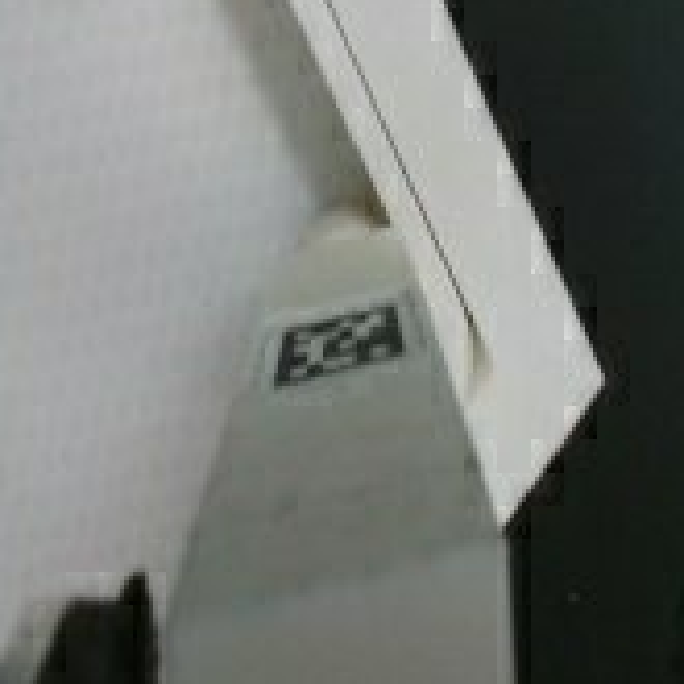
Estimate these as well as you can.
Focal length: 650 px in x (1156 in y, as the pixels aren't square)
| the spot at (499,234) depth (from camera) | 6 in |
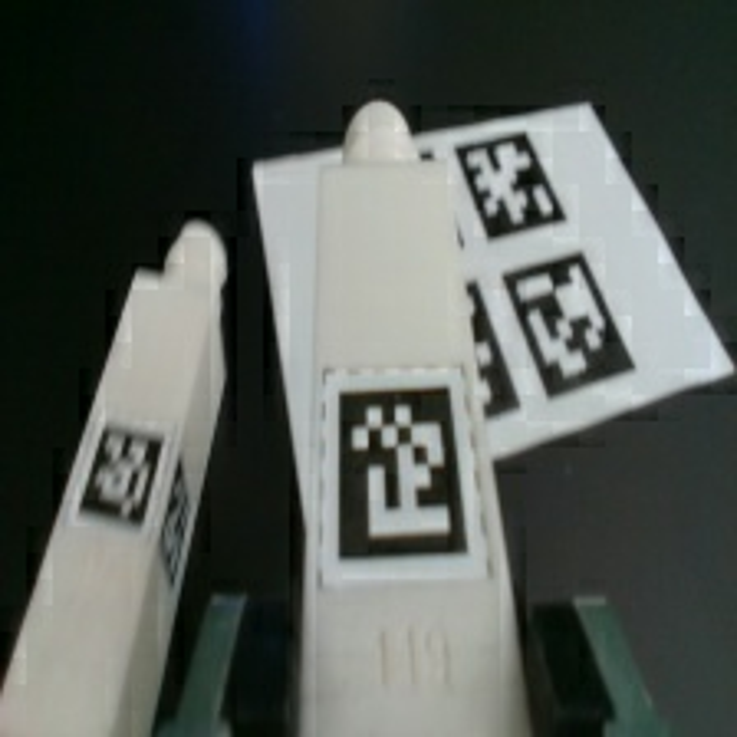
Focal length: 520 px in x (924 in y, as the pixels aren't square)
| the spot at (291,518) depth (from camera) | 8 in |
